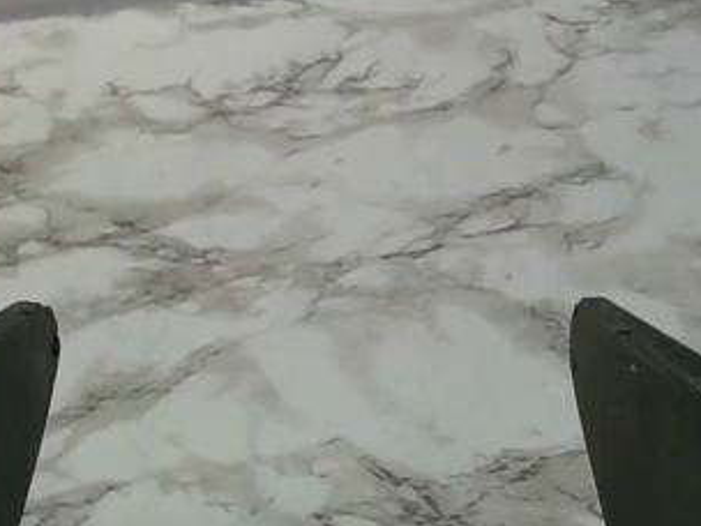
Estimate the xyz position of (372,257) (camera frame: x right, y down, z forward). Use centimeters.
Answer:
(1.1, -0.3, 45.1)

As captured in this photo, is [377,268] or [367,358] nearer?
[367,358]

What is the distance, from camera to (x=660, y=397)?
10.8cm

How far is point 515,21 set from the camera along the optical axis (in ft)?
1.804

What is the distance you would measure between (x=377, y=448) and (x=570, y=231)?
0.479ft

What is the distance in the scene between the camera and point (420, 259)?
1.468ft

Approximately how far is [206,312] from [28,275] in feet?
0.342

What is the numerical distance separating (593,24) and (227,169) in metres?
0.237

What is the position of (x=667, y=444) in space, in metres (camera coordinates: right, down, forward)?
(0.037, 0.021, 0.106)

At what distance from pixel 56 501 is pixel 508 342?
20.9cm

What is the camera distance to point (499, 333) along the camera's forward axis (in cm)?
41.5

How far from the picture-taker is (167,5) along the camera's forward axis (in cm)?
61.1

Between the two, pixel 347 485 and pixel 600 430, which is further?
pixel 347 485

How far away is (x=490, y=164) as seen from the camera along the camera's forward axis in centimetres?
48.0

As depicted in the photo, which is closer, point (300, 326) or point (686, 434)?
point (686, 434)

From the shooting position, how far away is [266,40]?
572 mm

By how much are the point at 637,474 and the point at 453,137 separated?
1.283ft

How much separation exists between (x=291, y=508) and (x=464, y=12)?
33.1 centimetres

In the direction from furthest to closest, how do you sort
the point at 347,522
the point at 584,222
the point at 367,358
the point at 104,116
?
the point at 104,116 → the point at 584,222 → the point at 367,358 → the point at 347,522

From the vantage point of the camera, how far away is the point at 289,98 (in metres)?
0.533

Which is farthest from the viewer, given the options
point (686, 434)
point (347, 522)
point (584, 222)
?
point (584, 222)

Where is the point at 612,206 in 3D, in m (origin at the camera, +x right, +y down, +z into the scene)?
(0.130, -0.028, 0.451)

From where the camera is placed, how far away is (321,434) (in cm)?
39.6
